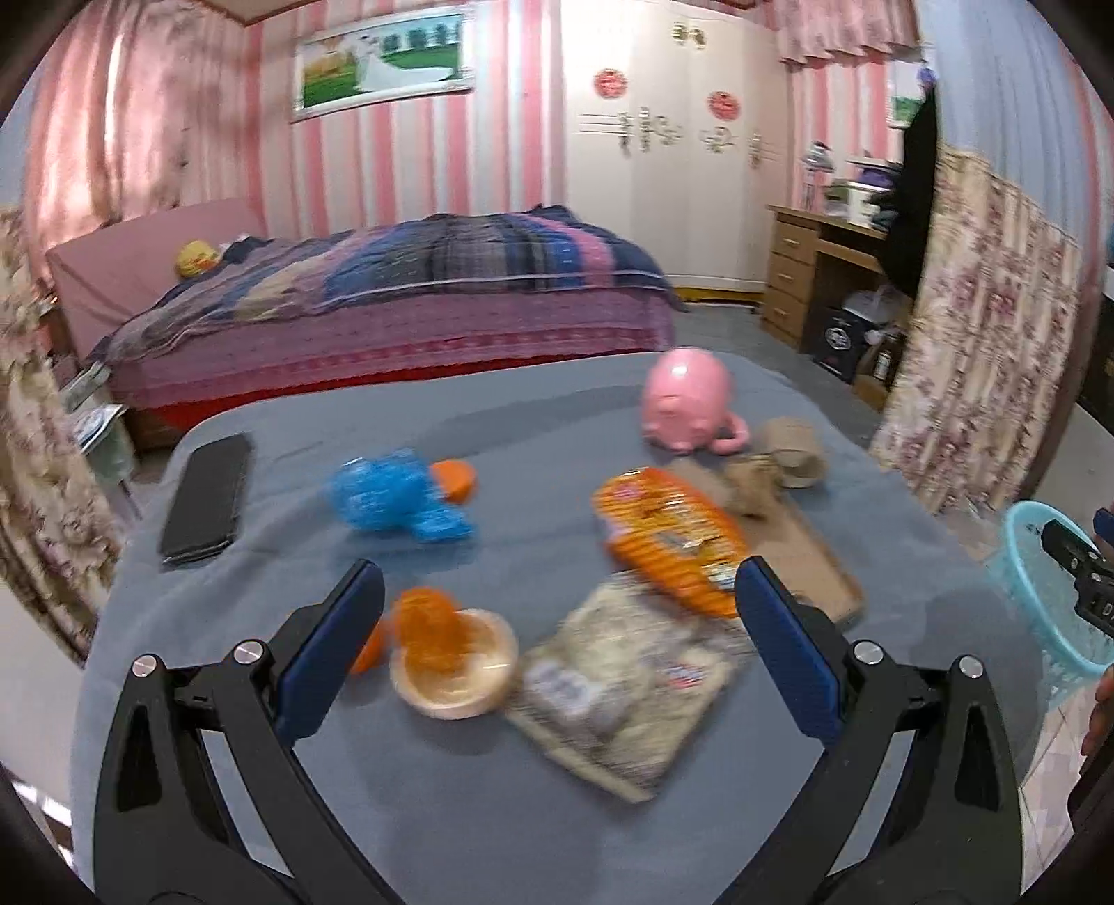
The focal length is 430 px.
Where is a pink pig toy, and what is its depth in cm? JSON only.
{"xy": [686, 401], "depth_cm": 33.7}
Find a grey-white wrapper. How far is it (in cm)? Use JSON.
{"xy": [620, 690], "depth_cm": 18.4}
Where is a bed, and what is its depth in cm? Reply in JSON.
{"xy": [389, 307], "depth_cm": 109.6}
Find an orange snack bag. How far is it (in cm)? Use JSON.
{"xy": [669, 537], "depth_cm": 23.8}
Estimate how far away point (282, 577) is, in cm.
24.2
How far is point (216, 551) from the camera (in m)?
0.247
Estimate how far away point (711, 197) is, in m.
2.308
